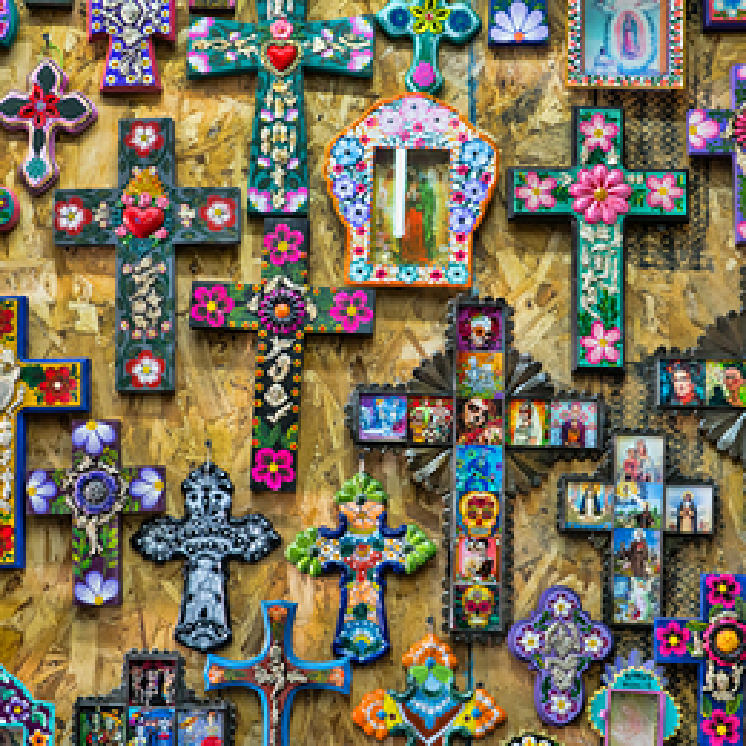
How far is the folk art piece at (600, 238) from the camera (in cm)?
187.5
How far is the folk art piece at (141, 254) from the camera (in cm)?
187.3
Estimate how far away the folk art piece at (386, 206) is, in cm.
187.8
